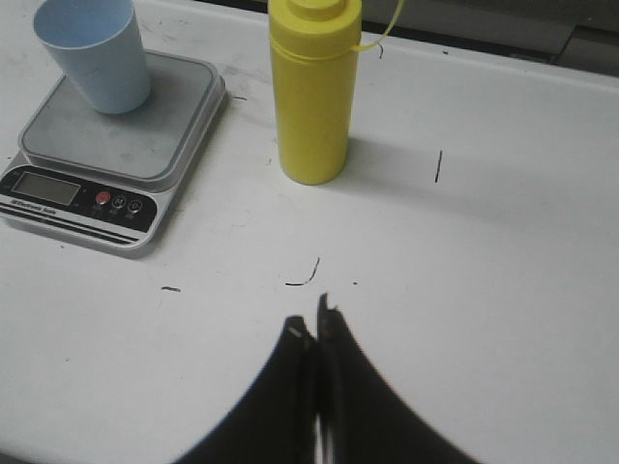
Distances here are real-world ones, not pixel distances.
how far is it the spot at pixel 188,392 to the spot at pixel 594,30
Approximately 0.509 metres
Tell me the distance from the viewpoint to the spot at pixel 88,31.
Approximately 0.396 metres
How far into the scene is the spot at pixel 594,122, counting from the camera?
Approximately 0.478 metres
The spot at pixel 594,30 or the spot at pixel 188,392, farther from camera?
The spot at pixel 594,30
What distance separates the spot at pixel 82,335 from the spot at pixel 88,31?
Approximately 0.246 metres
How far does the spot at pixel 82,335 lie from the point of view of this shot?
Approximately 0.364 metres
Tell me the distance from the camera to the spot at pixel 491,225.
Approximately 0.417 metres
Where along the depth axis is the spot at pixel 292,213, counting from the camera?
Approximately 0.421 metres
